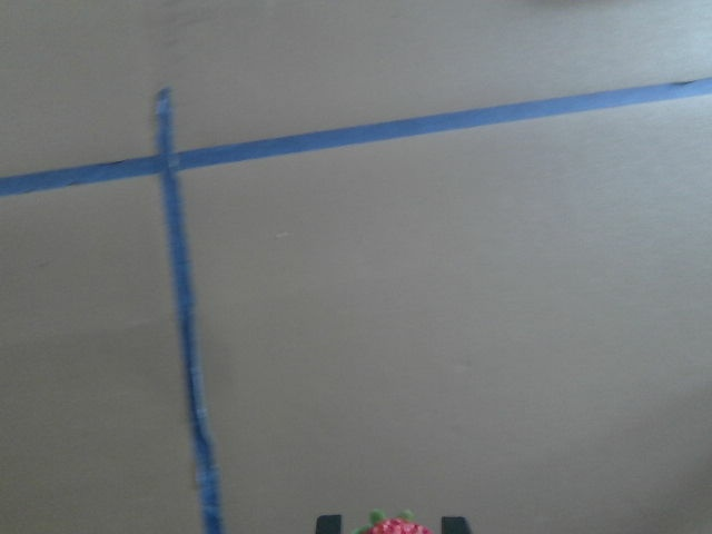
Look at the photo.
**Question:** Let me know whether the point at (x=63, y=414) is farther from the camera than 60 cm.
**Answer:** No

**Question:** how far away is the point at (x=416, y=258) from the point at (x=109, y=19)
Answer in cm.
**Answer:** Roughly 20.1 cm

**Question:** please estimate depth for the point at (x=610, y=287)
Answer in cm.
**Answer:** Roughly 27.9 cm

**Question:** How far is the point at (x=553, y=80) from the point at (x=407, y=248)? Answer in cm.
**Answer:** Roughly 12.8 cm

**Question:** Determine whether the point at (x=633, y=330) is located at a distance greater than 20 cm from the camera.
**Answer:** Yes

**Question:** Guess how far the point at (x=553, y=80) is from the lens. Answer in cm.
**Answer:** Roughly 29.0 cm

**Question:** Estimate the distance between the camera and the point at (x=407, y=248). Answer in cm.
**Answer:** Roughly 27.0 cm

